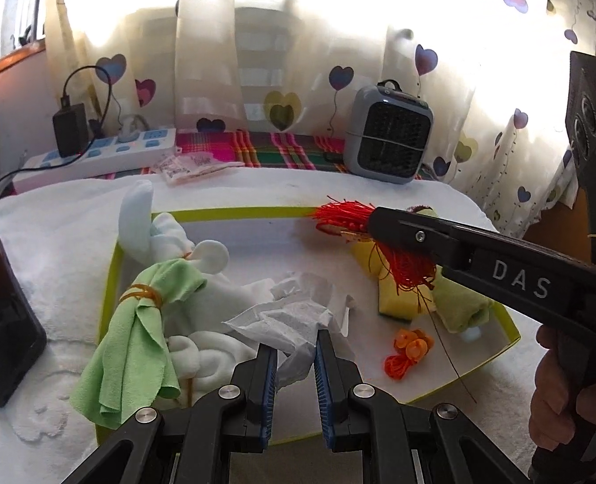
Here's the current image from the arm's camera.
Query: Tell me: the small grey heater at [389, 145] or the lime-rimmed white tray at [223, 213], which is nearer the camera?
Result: lime-rimmed white tray
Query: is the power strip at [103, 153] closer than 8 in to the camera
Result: no
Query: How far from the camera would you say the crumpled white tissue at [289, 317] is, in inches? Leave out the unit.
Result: 4.4
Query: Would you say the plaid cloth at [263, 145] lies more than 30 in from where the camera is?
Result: no
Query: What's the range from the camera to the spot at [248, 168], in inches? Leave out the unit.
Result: 12.5
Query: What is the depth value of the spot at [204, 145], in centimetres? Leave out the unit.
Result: 36.8
